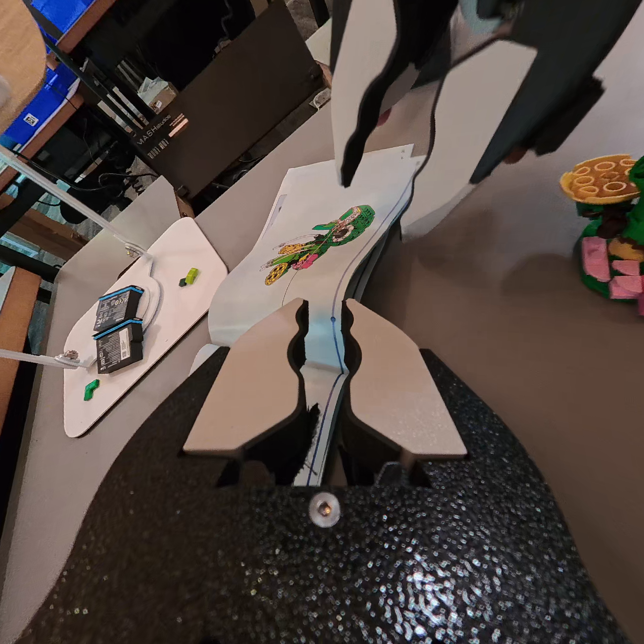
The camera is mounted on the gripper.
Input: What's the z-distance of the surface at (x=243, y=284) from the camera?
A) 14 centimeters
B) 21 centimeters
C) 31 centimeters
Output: B
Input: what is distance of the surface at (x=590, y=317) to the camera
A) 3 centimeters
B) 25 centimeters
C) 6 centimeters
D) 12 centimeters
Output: D
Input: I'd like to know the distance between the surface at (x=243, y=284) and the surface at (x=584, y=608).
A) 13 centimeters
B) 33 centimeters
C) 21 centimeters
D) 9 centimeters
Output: C
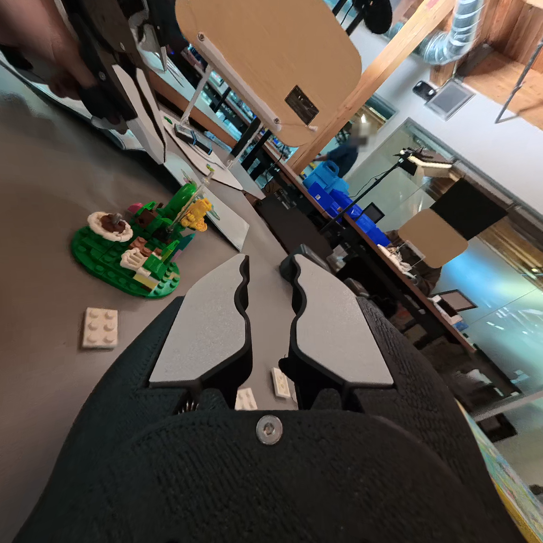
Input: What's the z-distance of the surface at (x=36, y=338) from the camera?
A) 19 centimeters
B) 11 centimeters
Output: B
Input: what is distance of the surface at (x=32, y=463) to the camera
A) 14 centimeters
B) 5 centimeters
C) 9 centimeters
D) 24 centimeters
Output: C
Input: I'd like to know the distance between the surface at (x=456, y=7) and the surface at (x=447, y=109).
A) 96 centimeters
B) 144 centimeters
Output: B
